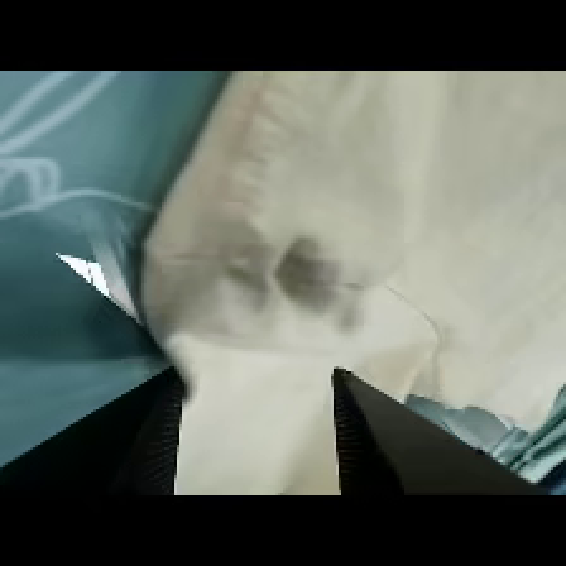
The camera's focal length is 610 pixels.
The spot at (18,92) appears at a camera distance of 9.4 centimeters.
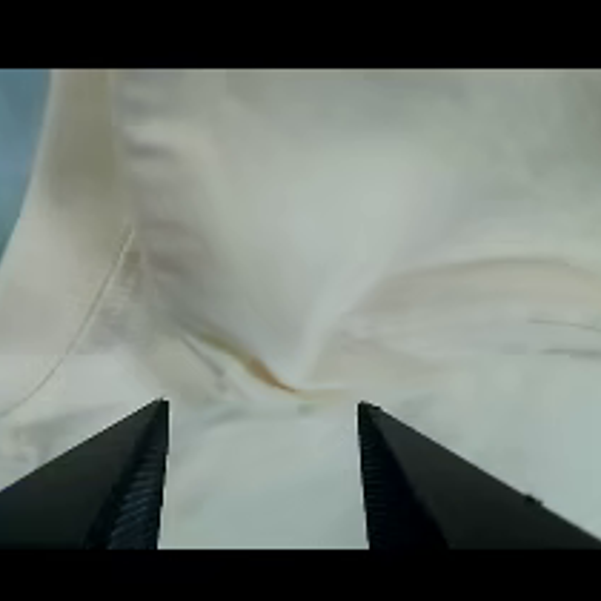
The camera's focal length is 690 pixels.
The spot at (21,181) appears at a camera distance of 15.4 centimeters.
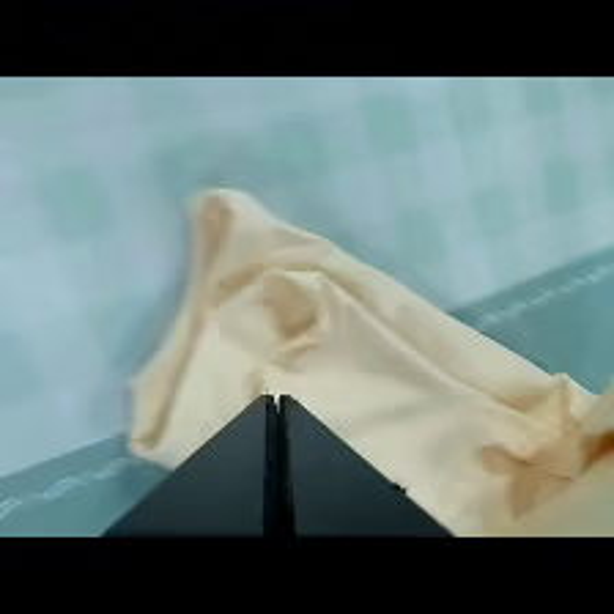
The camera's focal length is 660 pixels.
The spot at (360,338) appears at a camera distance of 44.9 centimeters.
